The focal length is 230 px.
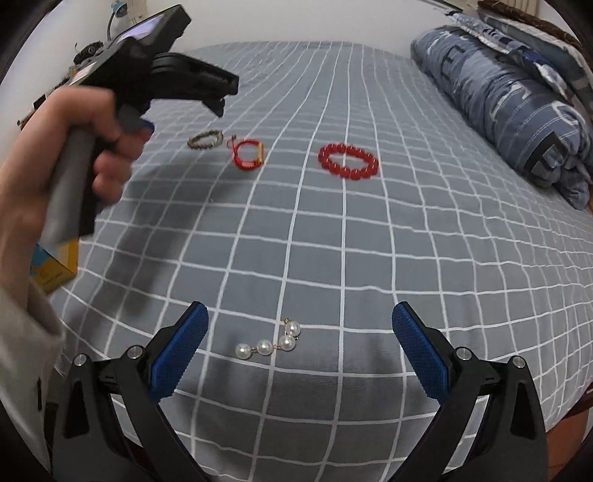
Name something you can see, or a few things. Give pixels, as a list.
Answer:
- folded blue blanket (519,92)

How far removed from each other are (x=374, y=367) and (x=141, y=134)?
0.838 ft

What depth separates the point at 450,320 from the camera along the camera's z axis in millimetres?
165

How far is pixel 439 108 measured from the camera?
0.51m

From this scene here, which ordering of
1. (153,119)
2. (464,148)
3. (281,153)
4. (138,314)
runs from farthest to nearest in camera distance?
(153,119) > (464,148) > (281,153) > (138,314)

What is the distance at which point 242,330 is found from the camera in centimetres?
16.0

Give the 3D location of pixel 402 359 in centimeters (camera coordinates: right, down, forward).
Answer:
(7.7, 9.0, 14.7)

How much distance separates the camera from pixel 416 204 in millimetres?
243

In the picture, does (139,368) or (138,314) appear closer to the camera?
(139,368)

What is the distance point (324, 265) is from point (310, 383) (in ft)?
0.33

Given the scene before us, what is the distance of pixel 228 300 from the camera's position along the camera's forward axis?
0.17 metres

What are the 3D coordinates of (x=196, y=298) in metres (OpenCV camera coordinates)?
(-0.089, 0.047, 0.172)

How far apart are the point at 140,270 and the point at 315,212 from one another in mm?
189

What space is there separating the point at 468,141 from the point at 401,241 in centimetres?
41.4

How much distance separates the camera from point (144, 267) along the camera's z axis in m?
0.18

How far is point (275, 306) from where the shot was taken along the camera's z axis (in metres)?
0.17

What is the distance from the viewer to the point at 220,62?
27.15 inches

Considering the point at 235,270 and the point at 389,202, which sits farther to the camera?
the point at 389,202
